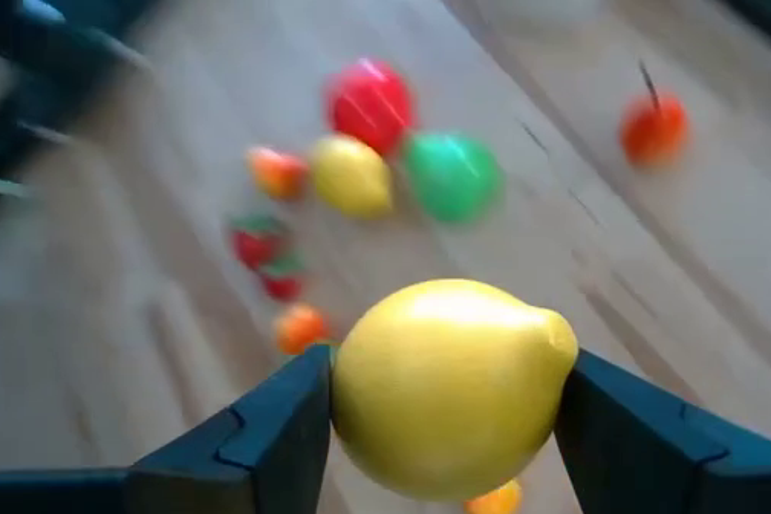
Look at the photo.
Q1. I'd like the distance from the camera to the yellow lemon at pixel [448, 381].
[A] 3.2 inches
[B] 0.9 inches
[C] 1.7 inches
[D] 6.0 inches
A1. A

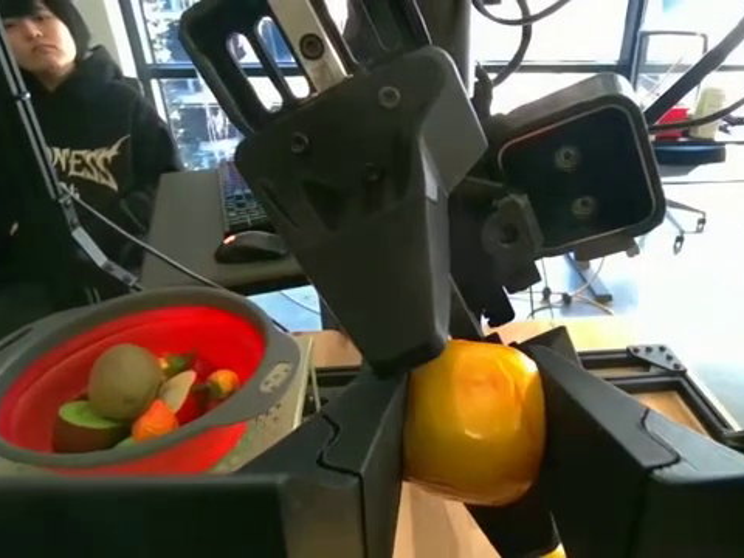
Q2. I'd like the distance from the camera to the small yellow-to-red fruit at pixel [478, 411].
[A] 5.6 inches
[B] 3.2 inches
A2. B

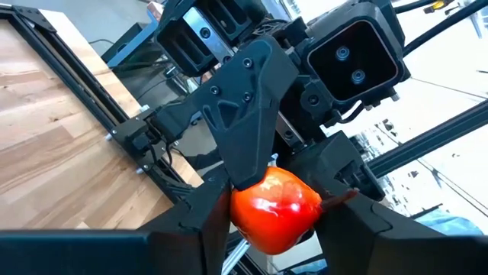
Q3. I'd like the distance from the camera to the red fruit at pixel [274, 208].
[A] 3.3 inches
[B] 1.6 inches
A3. A

